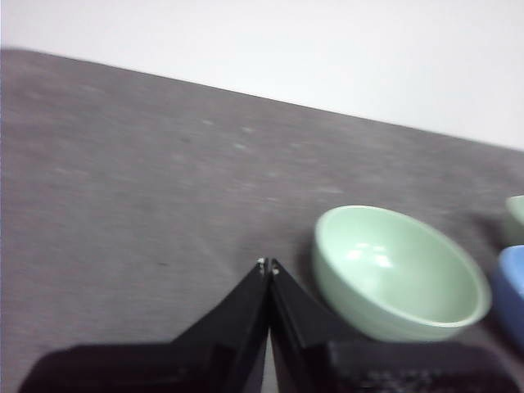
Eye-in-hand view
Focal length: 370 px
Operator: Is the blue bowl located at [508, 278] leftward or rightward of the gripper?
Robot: That's right.
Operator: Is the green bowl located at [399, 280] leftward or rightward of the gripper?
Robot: That's right.
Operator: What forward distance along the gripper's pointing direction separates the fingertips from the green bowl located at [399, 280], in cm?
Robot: 17.9 cm ahead.
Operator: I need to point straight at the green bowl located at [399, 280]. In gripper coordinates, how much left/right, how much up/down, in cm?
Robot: The gripper should go 12.0 cm to the right and 12.0 cm down.
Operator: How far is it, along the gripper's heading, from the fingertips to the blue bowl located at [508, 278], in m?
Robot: The blue bowl located at [508, 278]: 0.162 m.
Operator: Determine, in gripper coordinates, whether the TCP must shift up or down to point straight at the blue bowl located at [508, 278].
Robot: In the tool frame, the vertical direction toward the blue bowl located at [508, 278] is down.
